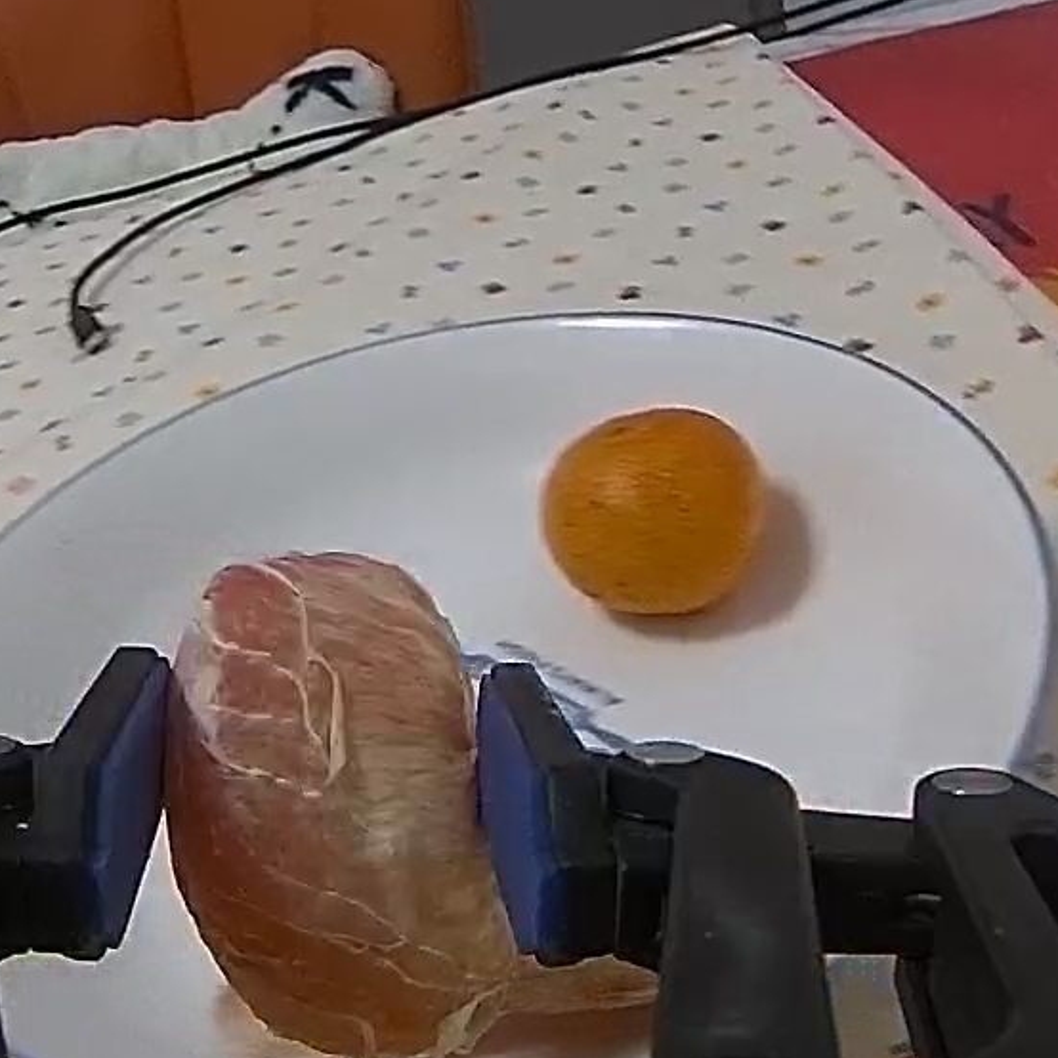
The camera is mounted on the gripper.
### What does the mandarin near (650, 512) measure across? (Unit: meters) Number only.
0.045

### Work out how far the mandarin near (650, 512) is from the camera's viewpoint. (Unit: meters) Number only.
0.254

